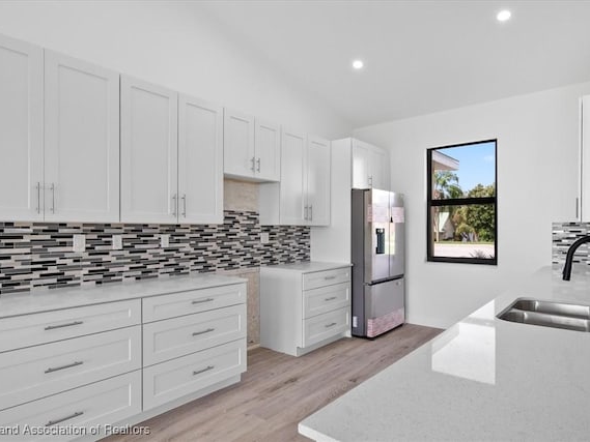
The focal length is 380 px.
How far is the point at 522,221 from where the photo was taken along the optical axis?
13.2 feet

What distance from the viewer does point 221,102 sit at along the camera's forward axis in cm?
360

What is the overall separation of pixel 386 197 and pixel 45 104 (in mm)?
3347

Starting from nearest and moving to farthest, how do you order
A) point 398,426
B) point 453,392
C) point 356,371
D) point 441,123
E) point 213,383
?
point 398,426
point 453,392
point 213,383
point 356,371
point 441,123

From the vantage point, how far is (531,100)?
3977mm

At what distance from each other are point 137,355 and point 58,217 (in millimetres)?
944

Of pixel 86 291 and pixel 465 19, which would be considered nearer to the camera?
pixel 86 291

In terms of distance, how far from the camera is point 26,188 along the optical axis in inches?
81.8

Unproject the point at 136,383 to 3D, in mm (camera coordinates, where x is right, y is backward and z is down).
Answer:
(-966, -2289, 991)

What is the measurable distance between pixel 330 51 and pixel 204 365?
3.09m

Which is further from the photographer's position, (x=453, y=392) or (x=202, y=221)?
(x=202, y=221)

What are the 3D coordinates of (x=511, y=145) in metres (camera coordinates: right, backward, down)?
(2.35, -4.10, -0.82)

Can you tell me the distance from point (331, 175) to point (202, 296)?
2.34 meters

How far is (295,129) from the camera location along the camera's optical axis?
394 cm

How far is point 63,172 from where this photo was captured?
2219mm

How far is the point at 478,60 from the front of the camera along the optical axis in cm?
358

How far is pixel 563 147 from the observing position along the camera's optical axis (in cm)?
379

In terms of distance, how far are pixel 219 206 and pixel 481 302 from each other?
313cm

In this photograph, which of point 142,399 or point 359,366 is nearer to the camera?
point 142,399

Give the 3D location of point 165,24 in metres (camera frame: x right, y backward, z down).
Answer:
(-1.08, -3.15, -1.65)

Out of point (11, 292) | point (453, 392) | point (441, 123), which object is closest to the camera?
point (453, 392)

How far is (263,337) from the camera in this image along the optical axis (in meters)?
3.90

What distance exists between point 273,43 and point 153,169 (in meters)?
1.92
